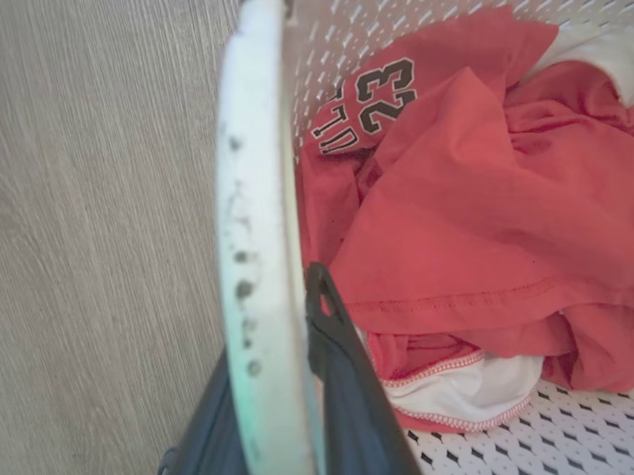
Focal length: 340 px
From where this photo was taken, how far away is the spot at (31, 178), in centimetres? Close to 29 cm.
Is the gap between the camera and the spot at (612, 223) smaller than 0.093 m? no
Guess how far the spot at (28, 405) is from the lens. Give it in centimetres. The camera is 33 cm from the spot at (28, 405).
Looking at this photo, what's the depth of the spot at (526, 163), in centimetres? It's 16 cm away.
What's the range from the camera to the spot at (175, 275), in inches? About 13 in.
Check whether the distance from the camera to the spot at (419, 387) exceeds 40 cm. no
